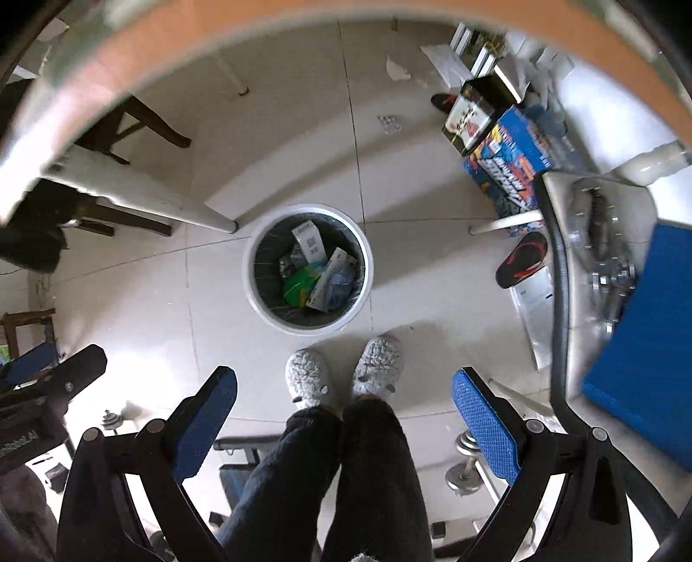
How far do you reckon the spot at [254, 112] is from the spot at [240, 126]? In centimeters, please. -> 7.1
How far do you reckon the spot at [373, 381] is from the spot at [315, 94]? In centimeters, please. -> 93.8
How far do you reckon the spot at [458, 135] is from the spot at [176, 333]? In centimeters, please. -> 112.5
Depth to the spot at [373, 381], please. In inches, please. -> 26.2
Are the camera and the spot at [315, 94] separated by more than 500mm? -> yes
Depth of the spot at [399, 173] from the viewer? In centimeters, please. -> 72.7
